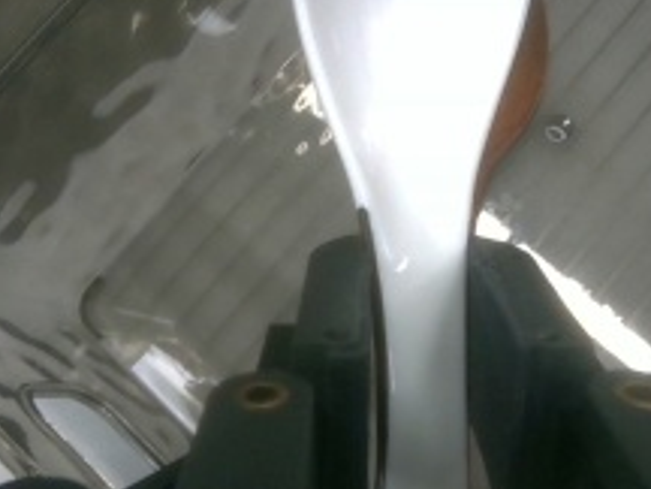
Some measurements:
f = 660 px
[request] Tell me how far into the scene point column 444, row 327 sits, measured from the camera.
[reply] 0.088 meters
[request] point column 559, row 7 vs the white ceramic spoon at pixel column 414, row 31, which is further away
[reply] Point column 559, row 7
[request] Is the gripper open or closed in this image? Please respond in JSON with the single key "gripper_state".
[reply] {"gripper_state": "closed"}
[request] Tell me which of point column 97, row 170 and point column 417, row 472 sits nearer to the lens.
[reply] Point column 417, row 472
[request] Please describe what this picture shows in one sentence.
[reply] The picture shows a glossy white spoon-shaped utensil between the dark jaws of a gripper, with a reddish-brown object partly hidden behind it, above a shiny metallic surface with parallel grooves.
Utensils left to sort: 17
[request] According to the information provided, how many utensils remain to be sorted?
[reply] 17 utensils
